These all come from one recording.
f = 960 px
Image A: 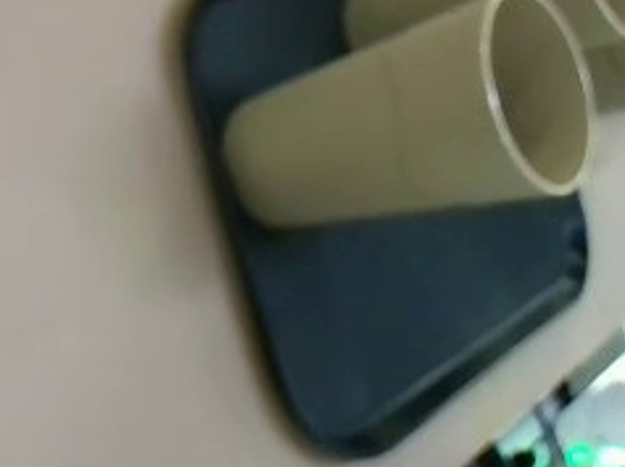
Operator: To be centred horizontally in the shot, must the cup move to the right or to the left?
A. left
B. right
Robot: A. left
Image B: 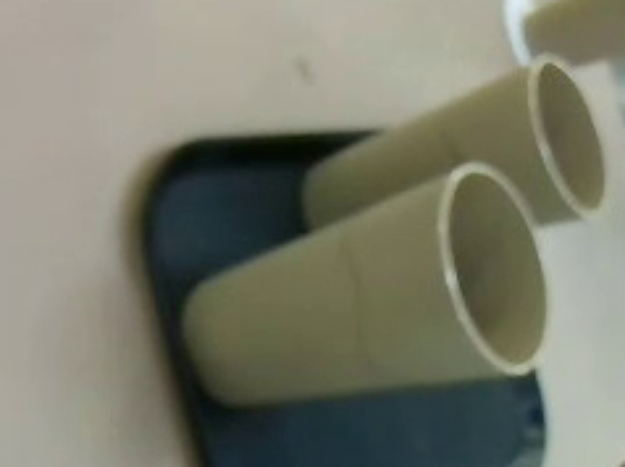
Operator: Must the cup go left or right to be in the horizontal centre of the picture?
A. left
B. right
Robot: A. left
